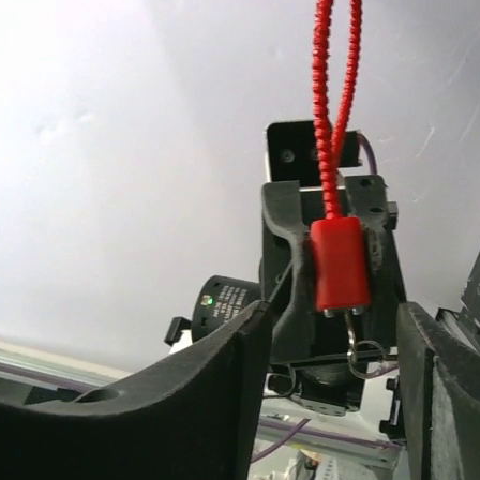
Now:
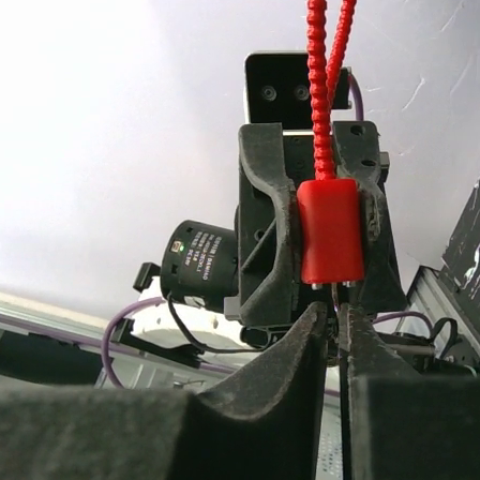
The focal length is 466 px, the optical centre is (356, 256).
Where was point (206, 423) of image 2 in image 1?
on the gripper
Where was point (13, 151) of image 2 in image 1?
[47, 213]
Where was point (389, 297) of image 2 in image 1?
moved
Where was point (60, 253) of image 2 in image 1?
[88, 308]
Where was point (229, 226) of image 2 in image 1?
[254, 279]
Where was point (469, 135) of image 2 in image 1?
out of view
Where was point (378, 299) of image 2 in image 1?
moved
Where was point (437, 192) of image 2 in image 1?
[452, 235]
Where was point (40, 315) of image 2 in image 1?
[68, 370]
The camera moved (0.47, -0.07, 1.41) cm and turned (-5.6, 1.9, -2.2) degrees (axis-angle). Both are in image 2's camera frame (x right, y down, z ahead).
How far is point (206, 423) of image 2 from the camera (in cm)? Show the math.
In image 1: it moves with the camera, so can't triangulate
Depth by eye ~ 4.1 cm
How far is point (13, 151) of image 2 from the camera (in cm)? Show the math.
In image 1: (47, 213)
Lens distortion: too large to triangulate
Depth by eye ~ 69.9 cm
